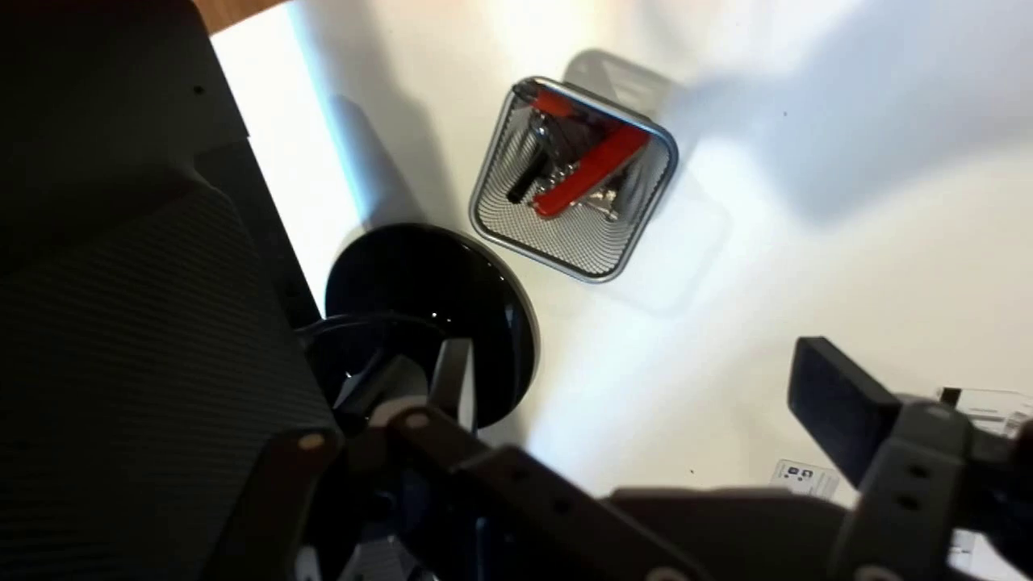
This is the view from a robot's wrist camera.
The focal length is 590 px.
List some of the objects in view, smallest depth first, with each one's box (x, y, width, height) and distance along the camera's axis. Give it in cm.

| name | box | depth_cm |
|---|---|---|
| silver mesh basket | [470, 77, 208, 205] | 39.4 |
| black round bowl | [321, 224, 216, 203] | 48.5 |

